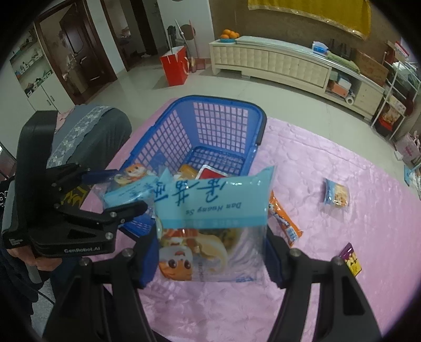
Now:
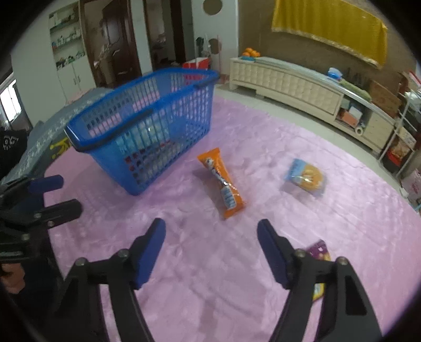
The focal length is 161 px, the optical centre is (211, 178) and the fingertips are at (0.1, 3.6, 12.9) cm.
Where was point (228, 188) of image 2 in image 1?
[291, 228]
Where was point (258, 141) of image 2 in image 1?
[293, 164]
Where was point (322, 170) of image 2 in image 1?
[344, 185]
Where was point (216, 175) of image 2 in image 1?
[279, 219]
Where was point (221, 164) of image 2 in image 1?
[281, 207]
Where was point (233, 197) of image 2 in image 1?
[295, 234]
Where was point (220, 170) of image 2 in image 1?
[282, 213]
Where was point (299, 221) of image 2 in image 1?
[334, 233]
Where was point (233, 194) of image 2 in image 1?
[295, 231]
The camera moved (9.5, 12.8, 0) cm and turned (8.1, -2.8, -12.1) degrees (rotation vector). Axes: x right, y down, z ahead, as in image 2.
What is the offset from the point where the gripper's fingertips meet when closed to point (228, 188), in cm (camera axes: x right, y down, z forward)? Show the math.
Match in image 1: (291, 228)
Lens distortion: too large to triangulate
Depth ≈ 21.8 cm
Right of the camera = (x - centre x) · depth / focal length = (228 - 211) · 21.8 / 161 = 2.3 cm
Down from the camera = (y - centre y) · depth / focal length = (188 - 178) · 21.8 / 161 = 1.4 cm
From the fingertips = (right, down, depth) - fingertips = (2.3, 1.4, 21.8) - (0.1, 3.6, 12.9) = (2.2, -2.2, 8.9) cm
Would closing now pinch that exact spot? no
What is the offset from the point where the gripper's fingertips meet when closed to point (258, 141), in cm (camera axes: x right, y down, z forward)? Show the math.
Match in image 1: (293, 164)
Lens distortion: small
With the camera's turn undone = (293, 164) rotated by (-8.1, 2.8, 12.1) degrees = (302, 205)
Shift in y = 205 - 141 = 64 px
Pixels from centre = 205 - 178 = 27 px
Depth = (focal length · move down - pixels from centre · move ahead) / shift = (161 · 12.8 - 27 · 0) / 64 = (2060.8 - 0) / 64 = 2060.8 / 64 = 32.2 cm
Right of the camera ≈ 9.9 cm
Down from the camera ≈ -7.9 cm
From the fingertips = (right, down, depth) - fingertips = (9.9, -7.9, 32.2) - (0.1, 3.6, 12.9) = (9.8, -11.5, 19.3) cm
Would closing now pinch that exact spot? no
